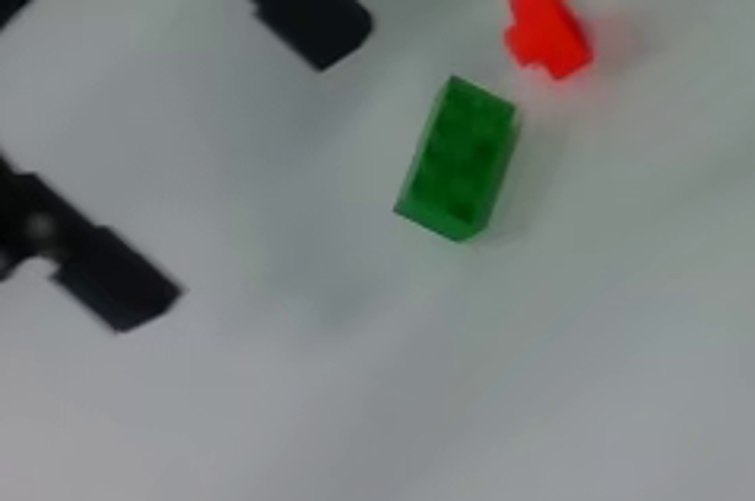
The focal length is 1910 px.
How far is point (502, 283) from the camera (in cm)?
38.2
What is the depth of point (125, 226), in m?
0.462
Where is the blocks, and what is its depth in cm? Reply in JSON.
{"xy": [461, 160], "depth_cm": 39.7}
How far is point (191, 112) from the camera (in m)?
0.478
